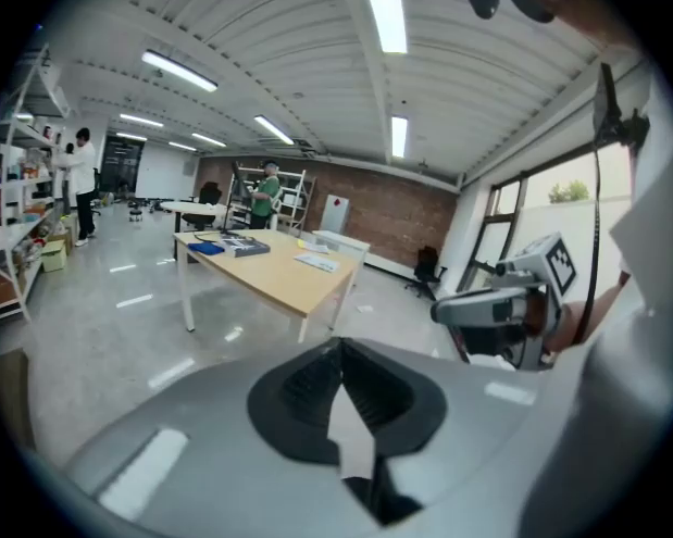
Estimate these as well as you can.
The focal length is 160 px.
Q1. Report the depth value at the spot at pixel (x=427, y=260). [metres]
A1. Somewhere near 3.369 m.

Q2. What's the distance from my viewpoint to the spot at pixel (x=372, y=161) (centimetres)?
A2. Roughly 377.4 cm from the viewpoint.

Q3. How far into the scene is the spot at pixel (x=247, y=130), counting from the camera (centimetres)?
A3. It's 329.2 cm away.

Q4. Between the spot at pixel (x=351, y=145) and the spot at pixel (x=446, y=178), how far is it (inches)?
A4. 97.9 in or so.

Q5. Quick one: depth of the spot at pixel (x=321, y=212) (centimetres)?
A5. 436.0 cm.

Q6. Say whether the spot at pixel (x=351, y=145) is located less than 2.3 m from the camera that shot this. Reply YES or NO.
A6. NO

